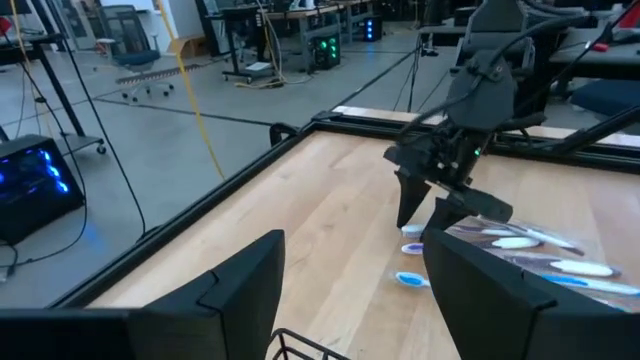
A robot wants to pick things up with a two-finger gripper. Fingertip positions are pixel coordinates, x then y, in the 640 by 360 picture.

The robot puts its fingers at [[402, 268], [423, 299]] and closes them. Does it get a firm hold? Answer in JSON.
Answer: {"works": true}

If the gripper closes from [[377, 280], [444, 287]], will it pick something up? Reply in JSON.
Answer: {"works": true}

